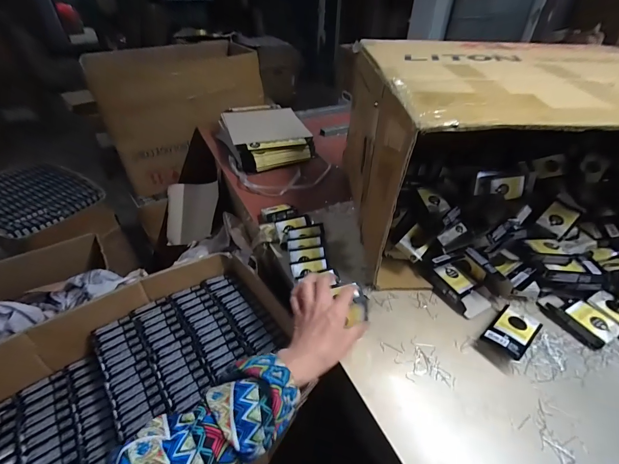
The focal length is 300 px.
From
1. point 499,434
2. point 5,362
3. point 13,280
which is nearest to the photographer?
point 499,434

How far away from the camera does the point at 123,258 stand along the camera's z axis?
4.630ft

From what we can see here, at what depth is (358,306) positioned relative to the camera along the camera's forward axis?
456 millimetres

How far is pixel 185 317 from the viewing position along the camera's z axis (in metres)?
0.626

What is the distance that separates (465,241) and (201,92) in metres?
1.137

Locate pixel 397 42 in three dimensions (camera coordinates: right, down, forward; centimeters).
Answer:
(19.3, -41.3, 66.0)

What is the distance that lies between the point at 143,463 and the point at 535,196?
72.0cm

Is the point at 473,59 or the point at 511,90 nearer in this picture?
the point at 511,90

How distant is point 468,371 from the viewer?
1.408 feet

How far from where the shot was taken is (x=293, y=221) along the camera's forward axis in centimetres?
61.9

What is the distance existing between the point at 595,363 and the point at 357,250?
1.305ft

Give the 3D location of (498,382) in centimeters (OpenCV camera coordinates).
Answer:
(26.3, 21.0, 41.9)

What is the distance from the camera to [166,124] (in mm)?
1250

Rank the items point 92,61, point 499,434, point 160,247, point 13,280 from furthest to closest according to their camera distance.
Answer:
point 160,247 → point 92,61 → point 13,280 → point 499,434

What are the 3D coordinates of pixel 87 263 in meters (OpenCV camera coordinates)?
(-0.784, 0.112, 1.065)

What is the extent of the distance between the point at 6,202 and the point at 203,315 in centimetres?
127.7

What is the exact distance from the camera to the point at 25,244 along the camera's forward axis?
110.5 cm

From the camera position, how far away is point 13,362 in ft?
1.775

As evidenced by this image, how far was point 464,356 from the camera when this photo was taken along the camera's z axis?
44.8cm

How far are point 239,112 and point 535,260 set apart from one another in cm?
95.9

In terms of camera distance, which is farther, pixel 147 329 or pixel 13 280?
pixel 13 280

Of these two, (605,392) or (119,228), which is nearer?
(605,392)

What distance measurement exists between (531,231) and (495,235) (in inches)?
4.07
